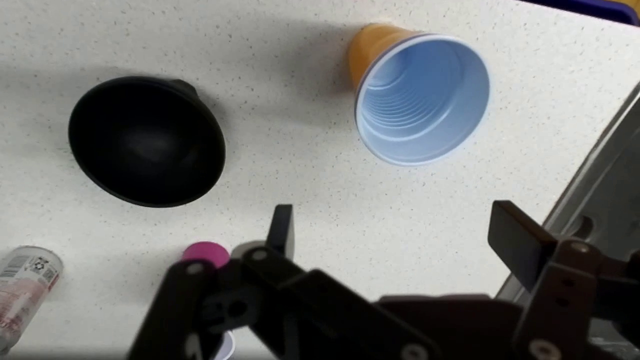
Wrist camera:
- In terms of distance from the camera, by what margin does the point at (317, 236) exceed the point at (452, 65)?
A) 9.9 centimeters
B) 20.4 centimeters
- B) 20.4 centimeters
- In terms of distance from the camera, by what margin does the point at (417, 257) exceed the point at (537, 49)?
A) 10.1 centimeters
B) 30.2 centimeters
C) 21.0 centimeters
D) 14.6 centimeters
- D) 14.6 centimeters
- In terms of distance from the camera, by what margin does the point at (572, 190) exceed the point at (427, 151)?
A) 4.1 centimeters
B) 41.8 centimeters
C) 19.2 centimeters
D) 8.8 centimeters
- C) 19.2 centimeters
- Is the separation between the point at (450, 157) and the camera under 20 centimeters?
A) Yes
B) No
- B) No
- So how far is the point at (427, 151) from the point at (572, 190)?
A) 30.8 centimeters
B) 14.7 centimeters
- A) 30.8 centimeters
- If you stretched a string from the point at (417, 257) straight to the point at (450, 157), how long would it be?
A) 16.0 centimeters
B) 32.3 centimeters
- A) 16.0 centimeters
